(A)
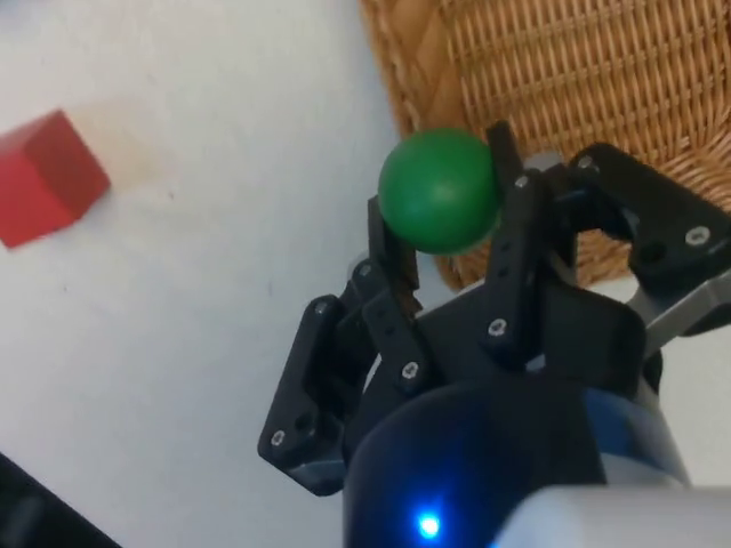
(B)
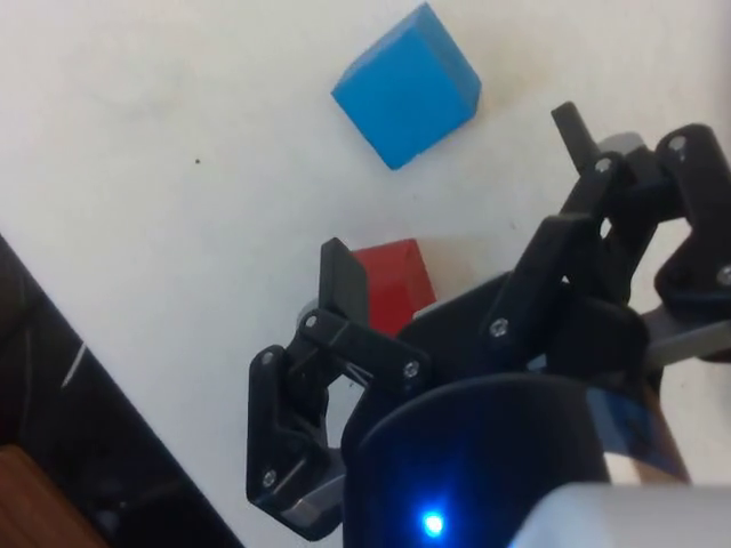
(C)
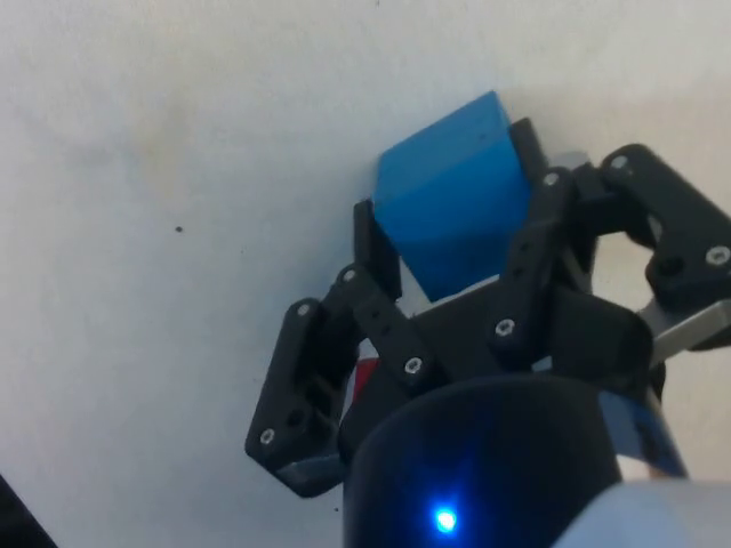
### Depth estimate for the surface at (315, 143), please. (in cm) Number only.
27.2

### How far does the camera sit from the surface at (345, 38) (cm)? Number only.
25.0

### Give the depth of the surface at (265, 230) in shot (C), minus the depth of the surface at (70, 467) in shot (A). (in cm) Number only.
-29.0

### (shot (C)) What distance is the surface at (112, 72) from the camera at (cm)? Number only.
26.3

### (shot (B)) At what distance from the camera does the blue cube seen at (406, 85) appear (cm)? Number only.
31.6

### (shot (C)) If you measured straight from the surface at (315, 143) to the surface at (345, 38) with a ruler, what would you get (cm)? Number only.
4.1

